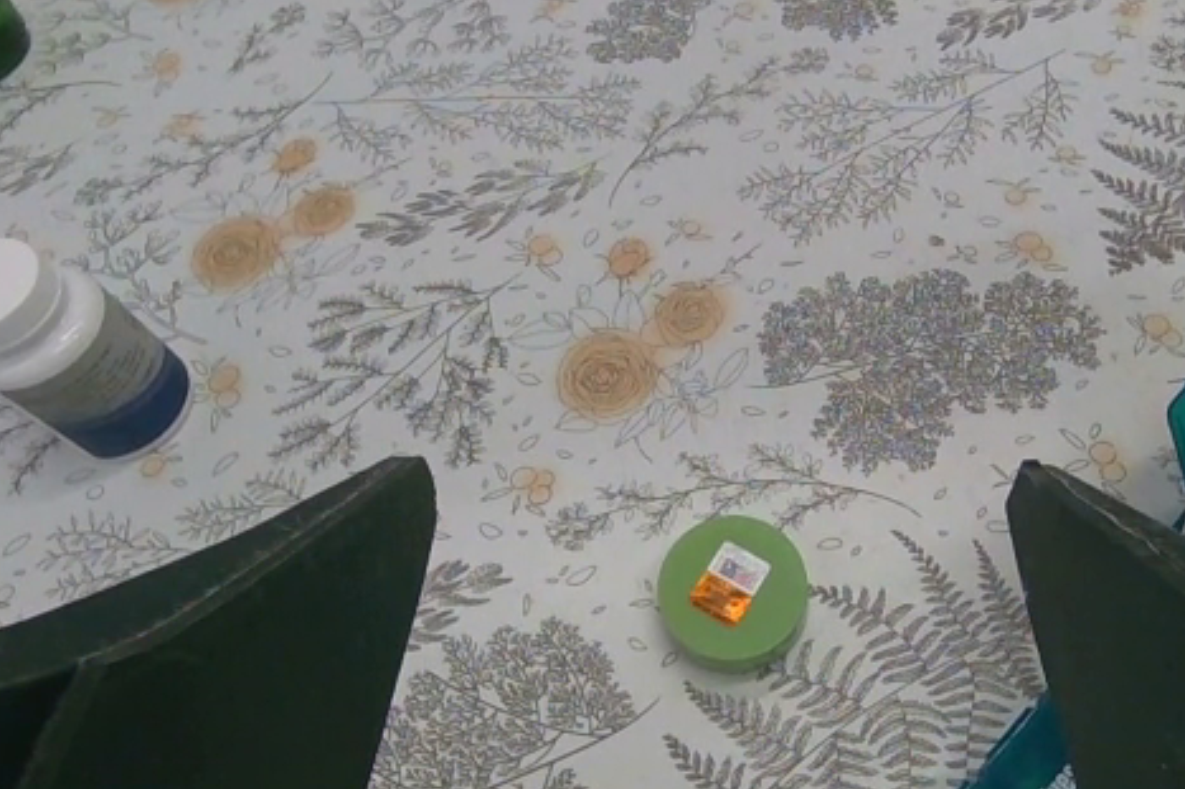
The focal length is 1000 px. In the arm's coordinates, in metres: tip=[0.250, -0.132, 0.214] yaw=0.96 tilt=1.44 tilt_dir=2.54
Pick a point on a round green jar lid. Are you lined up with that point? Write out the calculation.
Round green jar lid: at (770, 625)
Going straight down, the gripper lands at: (753, 751)
Gap right in the picture ~ 0.006 m
Gap up in the picture ~ 0.035 m
Picture right, in the arm's axes = (cos(yaw), sin(yaw)) = (cos(0.96), sin(0.96)) = (0.574, 0.819)
Picture up, in the arm's axes = (-sin(yaw), cos(yaw)) = (-0.819, 0.574)
Move = gap right * picture right + gap up * picture up = 0.006 * (0.574, 0.819) + 0.035 * (-0.819, 0.574) = (-0.025, 0.025) m
Target = tip + move = (0.250, -0.132) + (-0.025, 0.025) = (0.225, -0.107) m
Length of the move = sqrt((-0.025)**2 + 0.025**2) = 0.035 m
Lined up (within 0.02 m)? 0.035 >= 0.02, so no
